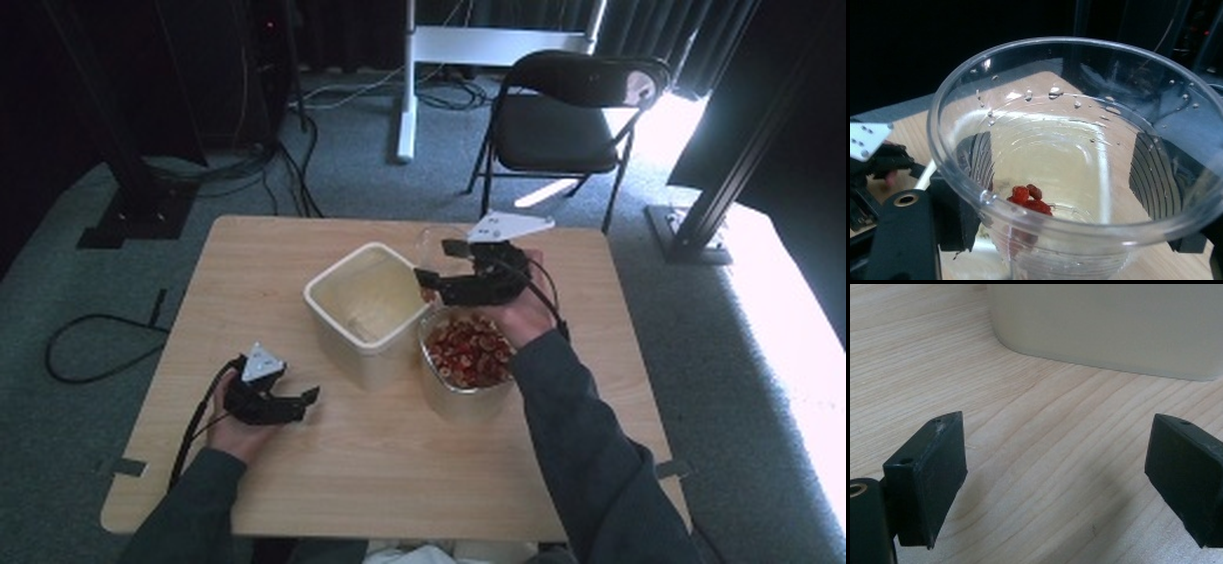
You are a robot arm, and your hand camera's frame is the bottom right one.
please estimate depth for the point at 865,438 11.7 cm
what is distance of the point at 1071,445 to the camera 12.2 cm
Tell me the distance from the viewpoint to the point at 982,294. 17.8 cm
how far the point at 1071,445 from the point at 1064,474 1.4 cm
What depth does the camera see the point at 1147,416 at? 13.3 cm
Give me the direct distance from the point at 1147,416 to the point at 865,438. 13.1 cm
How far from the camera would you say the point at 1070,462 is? 11.7 cm
